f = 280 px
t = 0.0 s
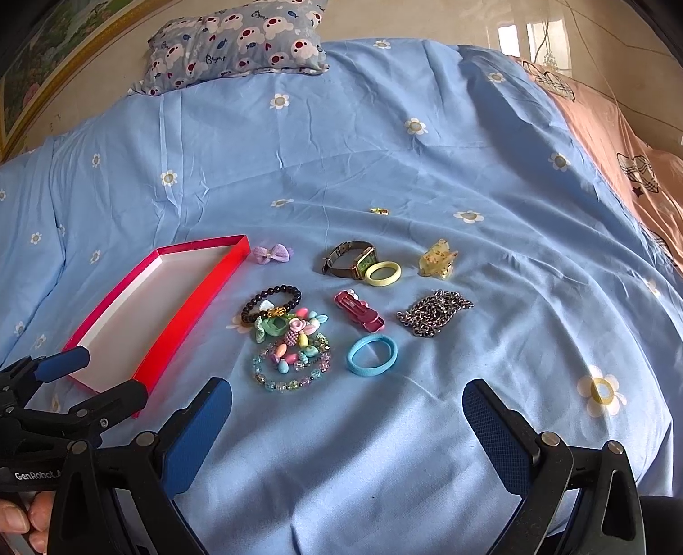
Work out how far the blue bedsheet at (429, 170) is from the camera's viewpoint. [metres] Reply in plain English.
Roughly 0.51m from the viewpoint.

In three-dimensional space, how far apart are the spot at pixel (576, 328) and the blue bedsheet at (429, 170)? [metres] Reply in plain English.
About 0.42m apart.

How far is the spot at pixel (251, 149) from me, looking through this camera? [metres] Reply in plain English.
Somewhere near 0.57m.

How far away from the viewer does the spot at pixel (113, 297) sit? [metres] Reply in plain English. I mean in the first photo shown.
That's 0.33m.

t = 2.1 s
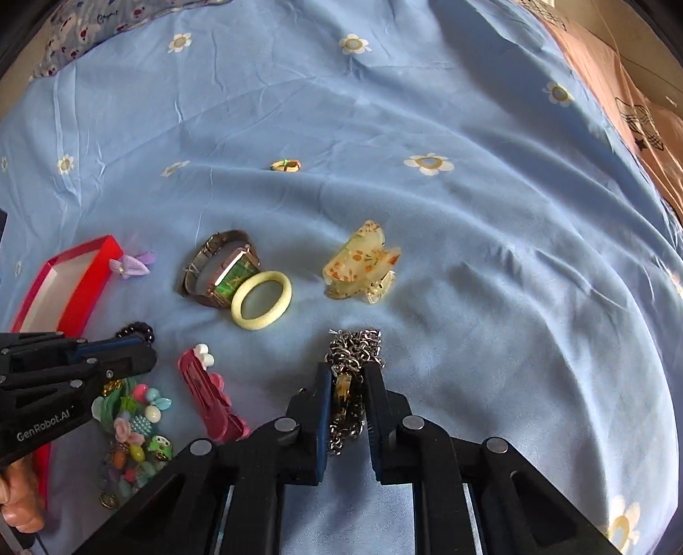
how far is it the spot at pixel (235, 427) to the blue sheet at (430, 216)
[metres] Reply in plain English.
0.16m

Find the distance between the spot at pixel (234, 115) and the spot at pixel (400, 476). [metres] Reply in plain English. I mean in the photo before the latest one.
Just about 0.73m.

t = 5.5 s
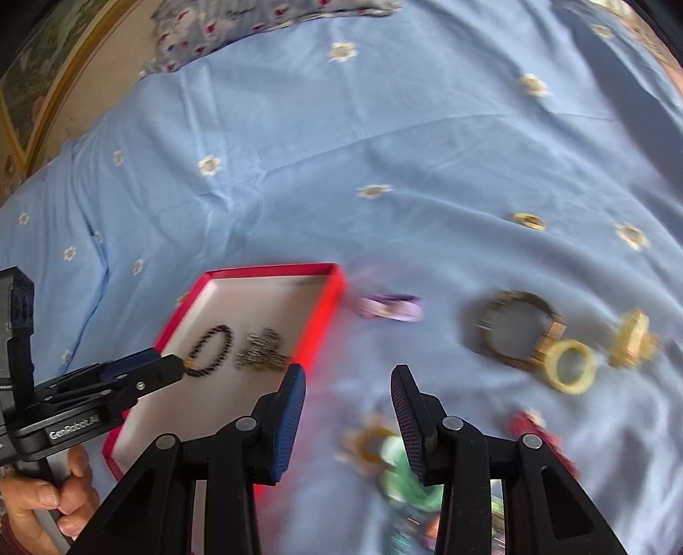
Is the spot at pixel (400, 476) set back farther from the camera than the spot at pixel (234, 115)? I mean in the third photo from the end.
No.

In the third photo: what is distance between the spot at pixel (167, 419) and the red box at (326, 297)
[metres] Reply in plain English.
0.21m or so.

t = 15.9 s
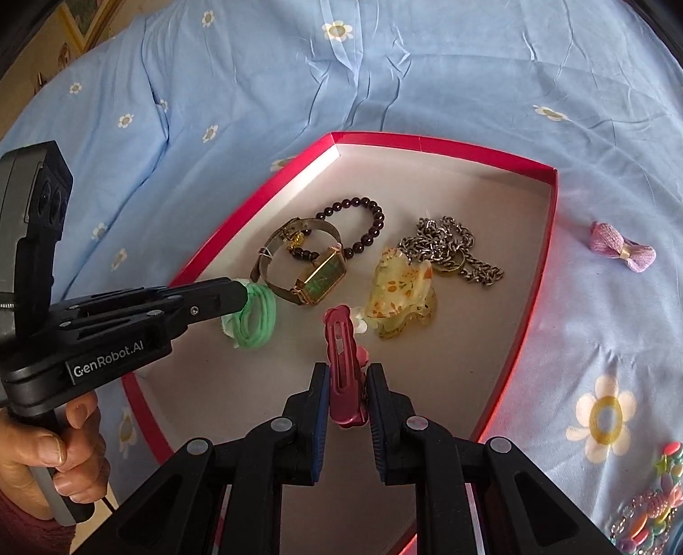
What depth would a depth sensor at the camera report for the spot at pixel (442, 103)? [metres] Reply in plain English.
Looks like 0.26m.

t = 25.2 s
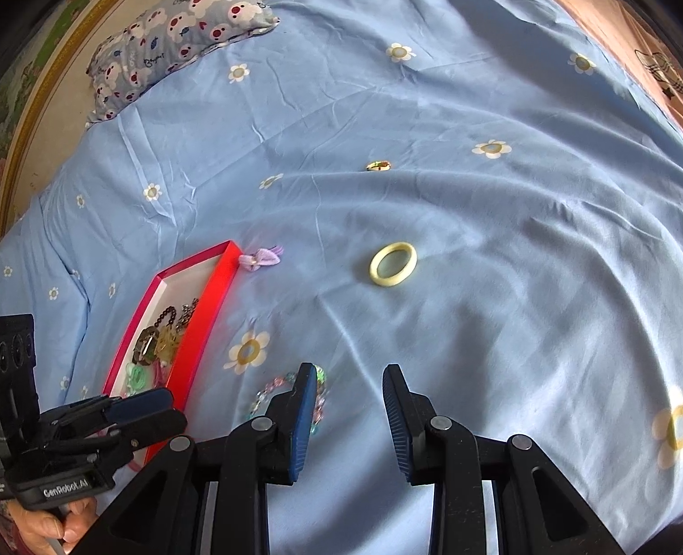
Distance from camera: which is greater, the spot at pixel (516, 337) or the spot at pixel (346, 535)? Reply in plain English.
The spot at pixel (516, 337) sits farther back.

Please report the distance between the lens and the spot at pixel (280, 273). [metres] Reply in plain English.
Somewhere near 0.27m.

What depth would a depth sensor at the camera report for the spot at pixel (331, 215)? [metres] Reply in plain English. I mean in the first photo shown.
About 0.41m.

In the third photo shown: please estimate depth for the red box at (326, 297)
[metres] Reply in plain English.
I'd say 0.23m.

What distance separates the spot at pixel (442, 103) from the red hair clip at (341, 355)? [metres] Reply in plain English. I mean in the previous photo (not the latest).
They're about 0.30m apart.

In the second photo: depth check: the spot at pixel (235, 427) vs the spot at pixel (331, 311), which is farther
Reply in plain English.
The spot at pixel (331, 311) is more distant.

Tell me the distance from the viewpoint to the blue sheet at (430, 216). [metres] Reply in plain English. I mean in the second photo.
0.17m.

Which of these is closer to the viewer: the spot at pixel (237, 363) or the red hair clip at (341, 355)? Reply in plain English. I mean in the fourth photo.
Closer: the red hair clip at (341, 355)

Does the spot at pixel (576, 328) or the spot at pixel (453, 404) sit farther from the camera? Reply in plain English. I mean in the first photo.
The spot at pixel (576, 328) is the farther one.

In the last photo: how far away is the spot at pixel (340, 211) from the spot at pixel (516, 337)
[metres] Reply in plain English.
That's roughly 0.21m.

